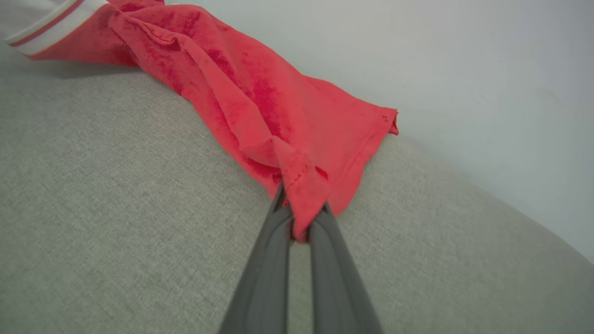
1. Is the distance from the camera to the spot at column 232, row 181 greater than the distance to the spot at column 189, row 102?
No
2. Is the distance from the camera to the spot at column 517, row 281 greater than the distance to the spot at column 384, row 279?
Yes
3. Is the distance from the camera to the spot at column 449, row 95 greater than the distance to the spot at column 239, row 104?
Yes
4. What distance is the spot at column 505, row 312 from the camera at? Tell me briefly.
Approximately 176 millimetres.
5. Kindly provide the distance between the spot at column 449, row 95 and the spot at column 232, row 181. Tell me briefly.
Straight line: 355 millimetres.
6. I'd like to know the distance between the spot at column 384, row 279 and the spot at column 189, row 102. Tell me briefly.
Close to 234 millimetres.
